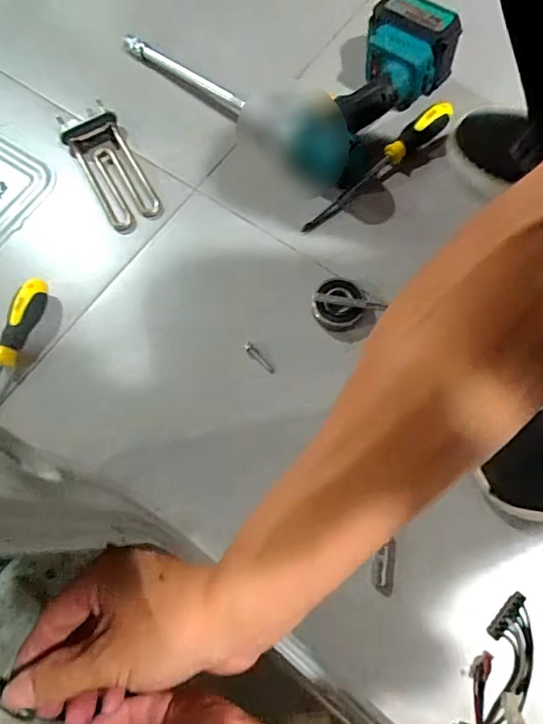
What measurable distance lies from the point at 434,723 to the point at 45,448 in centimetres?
44.0

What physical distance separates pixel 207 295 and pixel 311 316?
4.78 inches

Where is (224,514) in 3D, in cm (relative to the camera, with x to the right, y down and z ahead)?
(-4.6, 15.1, 47.4)

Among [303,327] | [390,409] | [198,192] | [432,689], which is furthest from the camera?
[198,192]

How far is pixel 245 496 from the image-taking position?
48.3 cm

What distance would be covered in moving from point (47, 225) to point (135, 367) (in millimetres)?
224

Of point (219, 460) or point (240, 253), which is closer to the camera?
point (219, 460)

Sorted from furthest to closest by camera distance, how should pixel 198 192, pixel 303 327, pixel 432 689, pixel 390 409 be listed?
1. pixel 198 192
2. pixel 303 327
3. pixel 432 689
4. pixel 390 409

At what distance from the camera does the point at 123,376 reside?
525 millimetres

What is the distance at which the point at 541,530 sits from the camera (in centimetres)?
45.1

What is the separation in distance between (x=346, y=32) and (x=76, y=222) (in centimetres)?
44.5

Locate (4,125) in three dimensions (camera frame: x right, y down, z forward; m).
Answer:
(-0.349, -0.309, 0.625)

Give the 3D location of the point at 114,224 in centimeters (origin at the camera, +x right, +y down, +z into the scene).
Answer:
(-19.1, -16.8, 58.4)

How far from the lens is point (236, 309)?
1.777 ft

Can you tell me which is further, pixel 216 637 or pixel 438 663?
pixel 438 663

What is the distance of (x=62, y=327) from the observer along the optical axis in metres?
0.539

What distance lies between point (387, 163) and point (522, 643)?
1.665 feet

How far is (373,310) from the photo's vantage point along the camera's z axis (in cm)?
51.7

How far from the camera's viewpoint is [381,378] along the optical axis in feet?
0.697

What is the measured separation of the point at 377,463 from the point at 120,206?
1.633ft

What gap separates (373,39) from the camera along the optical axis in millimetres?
574

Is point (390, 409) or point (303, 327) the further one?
point (303, 327)

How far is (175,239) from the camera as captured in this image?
572mm
